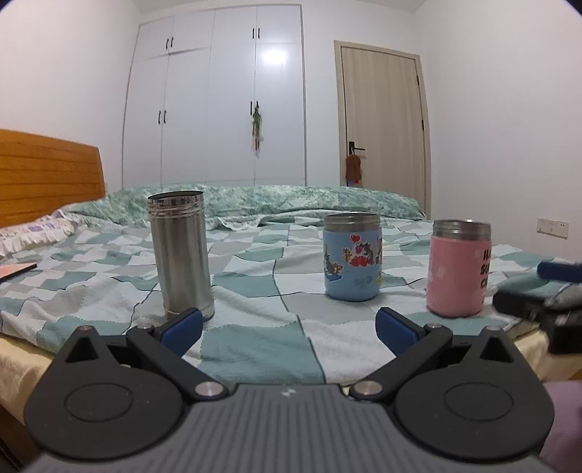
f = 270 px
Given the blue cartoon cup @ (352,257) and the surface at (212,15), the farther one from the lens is the surface at (212,15).
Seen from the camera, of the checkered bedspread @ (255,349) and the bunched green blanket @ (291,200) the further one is the bunched green blanket.
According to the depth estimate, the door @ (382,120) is 2.27 metres from the camera.
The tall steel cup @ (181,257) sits 0.28 metres from the camera.
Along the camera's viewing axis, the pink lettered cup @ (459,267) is 0.27 metres out.
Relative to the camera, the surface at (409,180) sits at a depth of 2.38 metres.
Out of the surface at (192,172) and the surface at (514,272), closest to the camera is the surface at (514,272).
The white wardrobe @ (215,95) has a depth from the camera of 2.16 metres.
